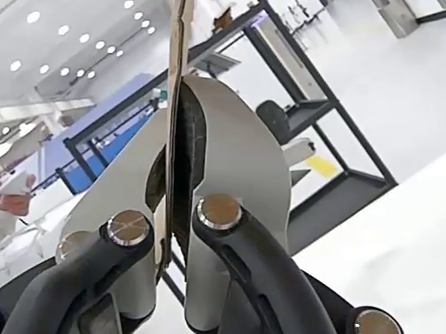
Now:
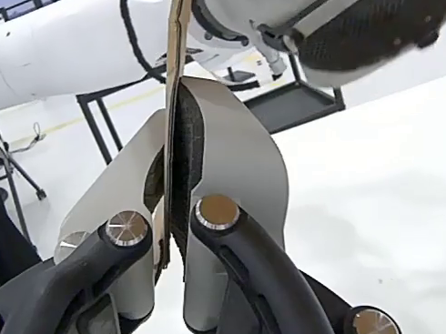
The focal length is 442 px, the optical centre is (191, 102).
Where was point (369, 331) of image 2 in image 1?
on the gripper
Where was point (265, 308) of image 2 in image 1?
on the gripper
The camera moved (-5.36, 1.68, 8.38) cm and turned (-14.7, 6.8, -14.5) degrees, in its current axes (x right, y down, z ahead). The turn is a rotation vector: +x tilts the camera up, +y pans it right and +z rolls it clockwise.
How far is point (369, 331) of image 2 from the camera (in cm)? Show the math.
Same point in image 1: it moves with the camera, so can't triangulate
Depth by eye ≈ 7.0 cm
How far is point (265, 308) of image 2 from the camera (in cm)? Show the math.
Same point in image 1: it moves with the camera, so can't triangulate
Depth by eye ≈ 7.0 cm
